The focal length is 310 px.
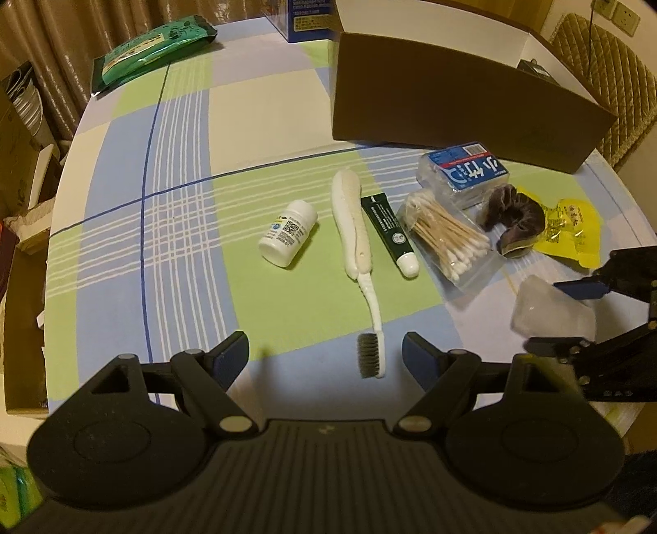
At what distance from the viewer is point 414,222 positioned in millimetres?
225

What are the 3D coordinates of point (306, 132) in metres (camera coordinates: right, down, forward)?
(-0.021, -0.134, 0.297)

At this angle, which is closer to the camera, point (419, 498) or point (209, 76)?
point (419, 498)

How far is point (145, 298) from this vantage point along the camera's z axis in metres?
0.208

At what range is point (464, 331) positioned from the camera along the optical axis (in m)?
0.206

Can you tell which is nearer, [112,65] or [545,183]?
[545,183]

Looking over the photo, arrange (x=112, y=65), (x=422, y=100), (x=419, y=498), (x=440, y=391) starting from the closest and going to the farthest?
(x=419, y=498) → (x=440, y=391) → (x=422, y=100) → (x=112, y=65)

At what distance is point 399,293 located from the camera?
219 mm

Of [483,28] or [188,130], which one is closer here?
[188,130]

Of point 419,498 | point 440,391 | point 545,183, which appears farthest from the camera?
point 545,183

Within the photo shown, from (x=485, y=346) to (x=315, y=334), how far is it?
0.418ft

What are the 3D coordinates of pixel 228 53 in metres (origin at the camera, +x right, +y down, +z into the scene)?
(-0.155, -0.330, 0.384)

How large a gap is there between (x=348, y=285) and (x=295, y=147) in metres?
0.153

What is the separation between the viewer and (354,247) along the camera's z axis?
0.717ft

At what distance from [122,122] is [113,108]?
5.6 cm

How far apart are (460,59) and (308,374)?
27.1 centimetres

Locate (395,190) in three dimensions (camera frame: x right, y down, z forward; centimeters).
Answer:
(6.3, -6.5, 26.7)

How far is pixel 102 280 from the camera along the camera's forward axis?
211mm

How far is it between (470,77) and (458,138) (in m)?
0.077

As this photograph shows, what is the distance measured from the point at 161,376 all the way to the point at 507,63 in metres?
0.611

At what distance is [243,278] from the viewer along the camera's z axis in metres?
0.220

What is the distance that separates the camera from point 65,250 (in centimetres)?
22.0

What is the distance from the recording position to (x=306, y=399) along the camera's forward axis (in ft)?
0.599
